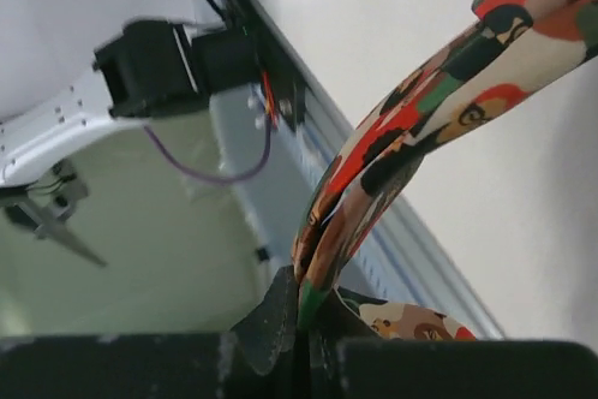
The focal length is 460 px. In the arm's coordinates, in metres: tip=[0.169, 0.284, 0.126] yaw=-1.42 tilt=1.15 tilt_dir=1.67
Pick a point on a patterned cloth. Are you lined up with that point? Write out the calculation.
Patterned cloth: at (551, 10)
Where the gripper would land if lowered straight down: (577, 142)
Gap right in the picture ≈ 0.031 m (measured in the arm's xy plane; from this camera angle, the point appears left of the landing spot)
Gap up in the picture ≈ 0.085 m
Picture right, in the arm's axes = (cos(yaw), sin(yaw)) = (cos(-1.42), sin(-1.42)) = (0.150, -0.989)
Picture up, in the arm's axes = (-sin(yaw), cos(yaw)) = (0.989, 0.150)
Move = gap right * picture right + gap up * picture up = 0.031 * (0.150, -0.989) + 0.085 * (0.989, 0.150) = (0.089, -0.018) m
Target = tip + move = (0.169, 0.284) + (0.089, -0.018) = (0.258, 0.266) m
Length of the move = sqrt(0.089^2 + (-0.018)^2) = 0.091 m
Lined up (within 0.02 m)? 0.091 >= 0.02, so no
